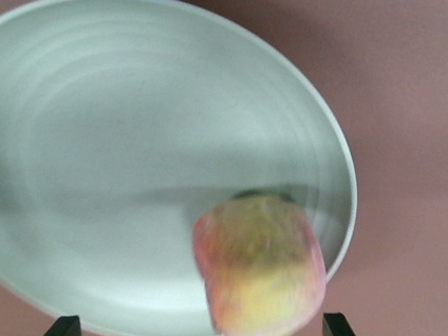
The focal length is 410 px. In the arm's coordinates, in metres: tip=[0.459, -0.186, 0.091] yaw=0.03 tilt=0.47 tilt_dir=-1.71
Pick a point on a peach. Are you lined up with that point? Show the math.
Peach: at (258, 267)
Where the gripper would land: (214, 244)
Gap right in the picture ≈ 0.022 m
Gap up in the picture ≈ 0.000 m
Picture right, in the arm's axes = (cos(yaw), sin(yaw)) = (cos(0.03), sin(0.03)) = (1.000, 0.030)
Picture up, in the arm's axes = (-sin(yaw), cos(yaw)) = (-0.030, 1.000)
Move = gap right * picture right + gap up * picture up = 0.022 * (1.000, 0.030) + 0.000 * (-0.030, 1.000) = (0.022, 0.001) m
Goal = tip + move = (0.459, -0.186) + (0.022, 0.001) = (0.481, -0.185) m
Distance to move = sqrt(0.022^2 + 0.001^2) = 0.022 m
Lined up (within 0.02 m)? 0.022 >= 0.02, so no
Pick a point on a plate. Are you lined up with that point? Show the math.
Plate: at (79, 151)
Where the gripper would land: (214, 244)
Gap right in the picture ≈ -0.078 m
Gap up in the picture ≈ 0.027 m
Picture right, in the arm's axes = (cos(yaw), sin(yaw)) = (cos(0.03), sin(0.03)) = (1.000, 0.030)
Picture up, in the arm's axes = (-sin(yaw), cos(yaw)) = (-0.030, 1.000)
Move = gap right * picture right + gap up * picture up = -0.078 * (1.000, 0.030) + 0.027 * (-0.030, 1.000) = (-0.079, 0.025) m
Goal = tip + move = (0.459, -0.186) + (-0.079, 0.025) = (0.380, -0.161) m
Distance to move = sqrt((-0.079)^2 + 0.025^2) = 0.083 m
Lined up (within 0.02 m)? 0.083 >= 0.02, so no
